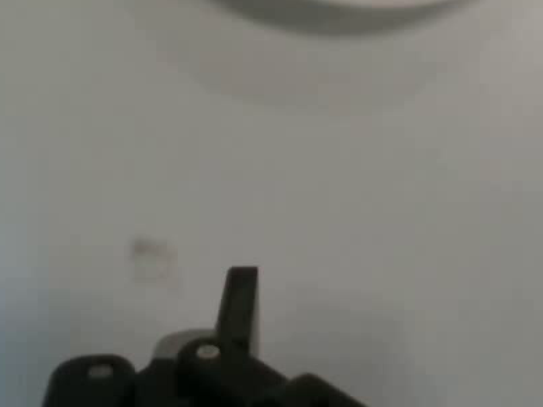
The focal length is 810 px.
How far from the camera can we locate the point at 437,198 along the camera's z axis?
320 mm

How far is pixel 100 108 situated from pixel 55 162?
2.8 cm

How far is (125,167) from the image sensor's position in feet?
1.06

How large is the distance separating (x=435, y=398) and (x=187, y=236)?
0.12 metres

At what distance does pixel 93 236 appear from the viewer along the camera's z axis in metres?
0.33

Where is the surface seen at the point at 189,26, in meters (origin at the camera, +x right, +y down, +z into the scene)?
(-0.033, -0.070, 0.320)

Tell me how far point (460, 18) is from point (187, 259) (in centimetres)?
14.3

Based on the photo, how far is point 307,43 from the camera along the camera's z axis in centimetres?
31.9

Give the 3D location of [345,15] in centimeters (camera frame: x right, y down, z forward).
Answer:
(2.9, -7.5, 31.8)

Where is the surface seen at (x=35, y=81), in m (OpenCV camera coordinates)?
(-0.093, -0.048, 0.323)

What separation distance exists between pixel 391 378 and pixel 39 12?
0.20 metres

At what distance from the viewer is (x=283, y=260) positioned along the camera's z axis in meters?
0.32

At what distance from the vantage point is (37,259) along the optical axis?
326mm

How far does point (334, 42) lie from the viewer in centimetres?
31.8

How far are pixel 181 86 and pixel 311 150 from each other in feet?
0.19

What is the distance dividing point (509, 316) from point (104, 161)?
170mm

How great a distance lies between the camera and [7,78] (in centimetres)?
32.3

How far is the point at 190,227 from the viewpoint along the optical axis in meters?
0.32
